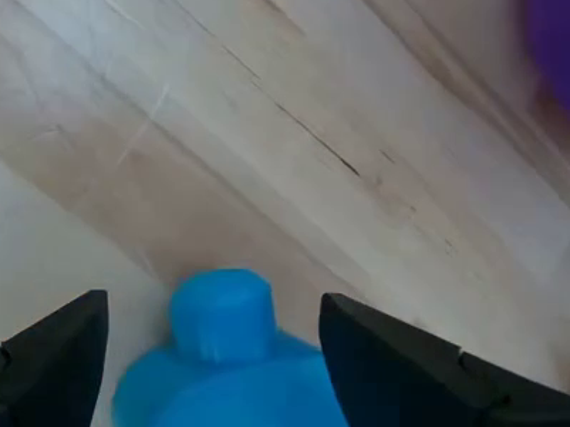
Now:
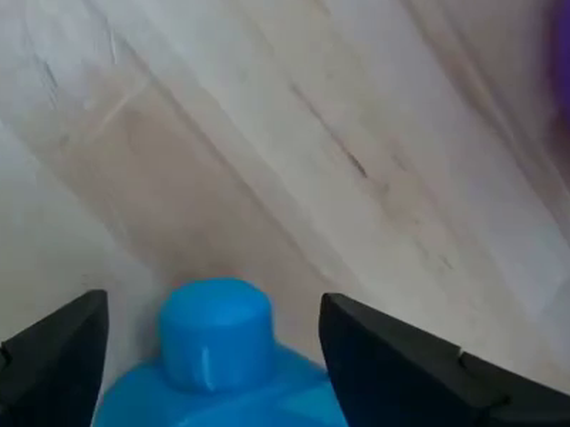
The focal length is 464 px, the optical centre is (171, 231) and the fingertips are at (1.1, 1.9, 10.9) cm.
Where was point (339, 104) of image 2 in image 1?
[324, 113]
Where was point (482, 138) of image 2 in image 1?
[467, 121]
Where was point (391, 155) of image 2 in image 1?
[381, 152]
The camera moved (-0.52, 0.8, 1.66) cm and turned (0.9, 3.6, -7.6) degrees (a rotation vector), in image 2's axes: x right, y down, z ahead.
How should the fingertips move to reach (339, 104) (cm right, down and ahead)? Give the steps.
In image 1: (324, 113)
Lens distortion: small
Without the rotation = (324, 113) rotated by (-0.9, -3.6, 7.6) degrees = (305, 142)
Shift in y = 142 − 104 = 38 px
Pixels from centre = 142 − 231 = -89 px
Depth = (focal length × move down − pixels from centre × move ahead) ÷ shift = (464 × 0.8 − (-89) × 1.66) ÷ 38 = (371.2 − (-147.74)) ÷ 38 = 518.94 ÷ 38 = 13.7 cm
Right of the camera = (x − centre x) × depth ÷ focal length = (339 − 171) × 13.7 ÷ 464 = 5.0 cm
Down from the camera = (y − centre y) × depth ÷ focal length = (104 − 231) × 13.7 ÷ 464 = -3.7 cm
Offset = (right, down, depth) − fingertips = (5.0, -3.7, 13.7) − (1.1, 1.9, 10.9) = (3.9, -5.6, 2.8) cm
Between the fingers? no
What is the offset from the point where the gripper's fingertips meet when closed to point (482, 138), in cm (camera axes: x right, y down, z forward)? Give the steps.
In image 1: (467, 121)
Lens distortion: small
Without the rotation = (467, 121) rotated by (-0.9, -3.6, 7.6) degrees = (438, 169)
Shift in x = 438 − 482 = -44 px
Pixels from centre = 438 − 171 = 267 px
Depth = (focal length × move right − pixels from centre × move ahead) ÷ shift = (464 × (-0.52) − 267 × 1.66) ÷ (-44) = (-241.28 − 443.22) ÷ (-44) = -684.5 ÷ (-44) = 15.6 cm
Right of the camera = (x − centre x) × depth ÷ focal length = (482 − 171) × 15.6 ÷ 464 = 10.5 cm
Down from the camera = (y − centre y) × depth ÷ focal length = (138 − 231) × 15.6 ÷ 464 = -3.1 cm
Offset = (right, down, depth) − fingertips = (10.5, -3.1, 15.6) − (1.1, 1.9, 10.9) = (9.4, -5.0, 4.7) cm
Between the fingers? no
